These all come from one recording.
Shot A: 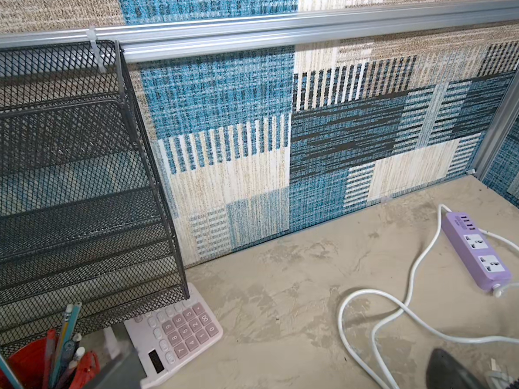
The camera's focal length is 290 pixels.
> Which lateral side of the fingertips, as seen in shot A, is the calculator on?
left
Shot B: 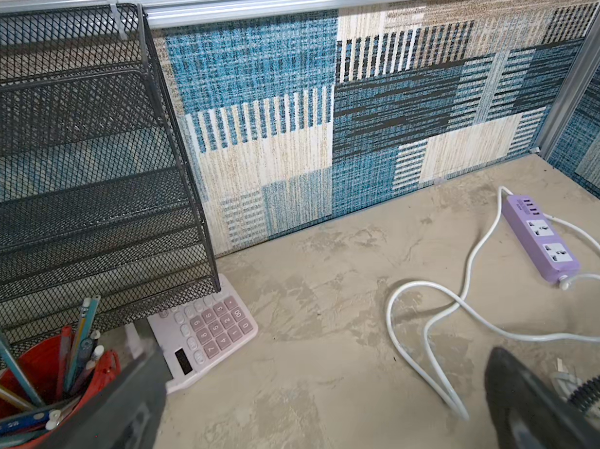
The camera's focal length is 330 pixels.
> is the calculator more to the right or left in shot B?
left
